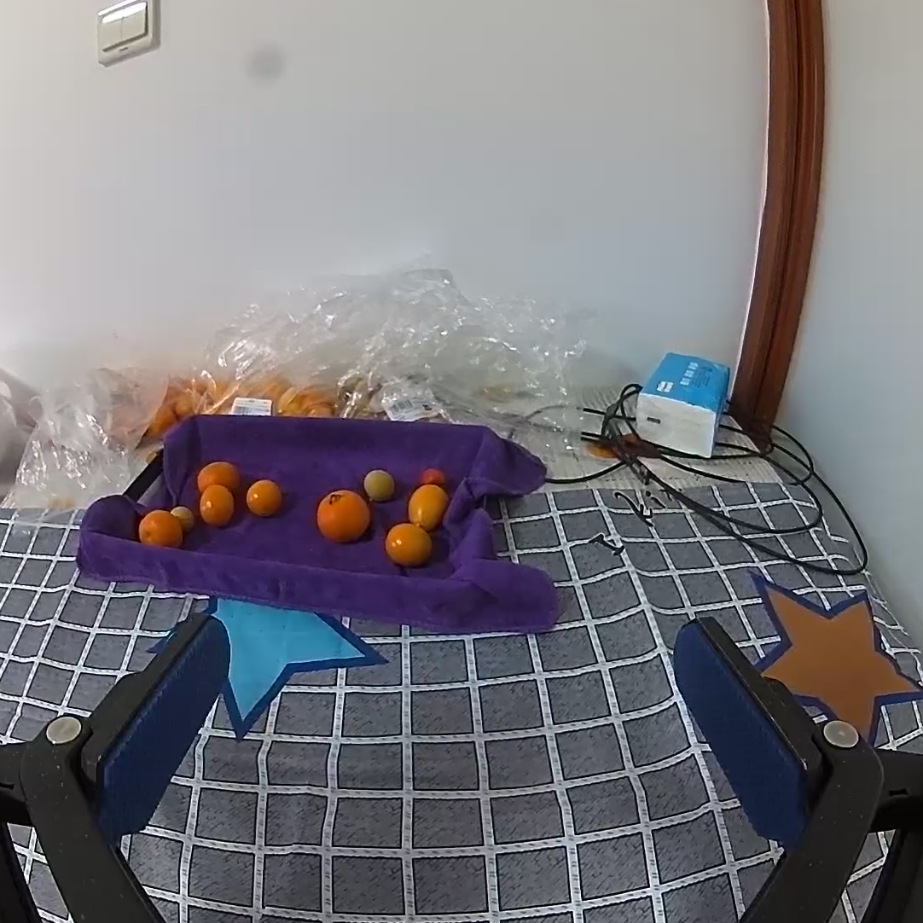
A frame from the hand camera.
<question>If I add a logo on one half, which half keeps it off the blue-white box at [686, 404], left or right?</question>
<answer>Left</answer>
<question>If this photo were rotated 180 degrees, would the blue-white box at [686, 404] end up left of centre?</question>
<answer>Yes</answer>
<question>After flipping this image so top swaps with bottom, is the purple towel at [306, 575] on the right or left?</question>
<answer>Left</answer>
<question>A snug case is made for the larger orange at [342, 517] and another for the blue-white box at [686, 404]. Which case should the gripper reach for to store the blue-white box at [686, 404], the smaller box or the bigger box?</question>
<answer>The bigger box</answer>
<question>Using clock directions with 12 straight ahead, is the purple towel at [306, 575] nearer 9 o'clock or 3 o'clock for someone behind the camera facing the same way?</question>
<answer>9 o'clock</answer>
